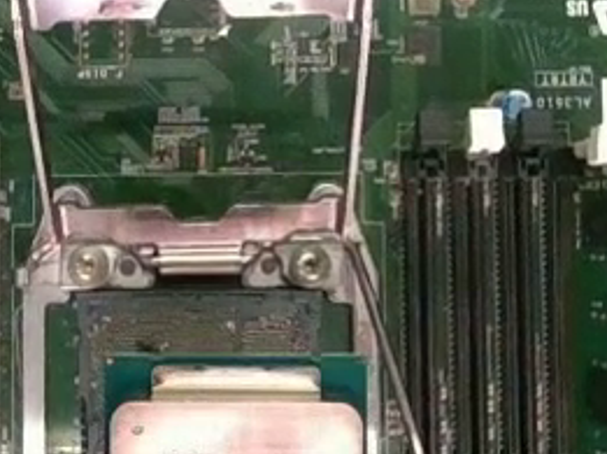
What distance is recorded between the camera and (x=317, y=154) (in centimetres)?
20.1

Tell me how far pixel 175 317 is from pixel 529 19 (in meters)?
0.100

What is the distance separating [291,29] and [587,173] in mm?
67

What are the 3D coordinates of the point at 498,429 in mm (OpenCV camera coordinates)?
(40, 42, 204)

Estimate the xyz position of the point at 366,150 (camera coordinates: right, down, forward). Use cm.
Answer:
(1.3, -1.7, 20.2)

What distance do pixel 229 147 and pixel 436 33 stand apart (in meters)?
0.051

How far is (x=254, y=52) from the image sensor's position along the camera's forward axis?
0.653 feet

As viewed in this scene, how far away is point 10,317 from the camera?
19.3cm

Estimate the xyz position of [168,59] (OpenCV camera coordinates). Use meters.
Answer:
(-0.029, -0.036, 0.197)

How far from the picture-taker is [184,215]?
19.8cm

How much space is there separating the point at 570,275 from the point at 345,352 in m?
0.049

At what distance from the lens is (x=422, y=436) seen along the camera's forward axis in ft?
0.666

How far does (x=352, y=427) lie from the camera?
0.526ft

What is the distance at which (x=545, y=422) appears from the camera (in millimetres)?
204

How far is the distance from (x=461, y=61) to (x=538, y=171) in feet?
0.095

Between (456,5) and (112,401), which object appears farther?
(456,5)

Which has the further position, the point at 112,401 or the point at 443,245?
the point at 443,245

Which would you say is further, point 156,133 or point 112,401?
point 156,133

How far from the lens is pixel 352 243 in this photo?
0.648 feet

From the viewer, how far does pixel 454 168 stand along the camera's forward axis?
19.9cm

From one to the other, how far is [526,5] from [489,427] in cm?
9.1
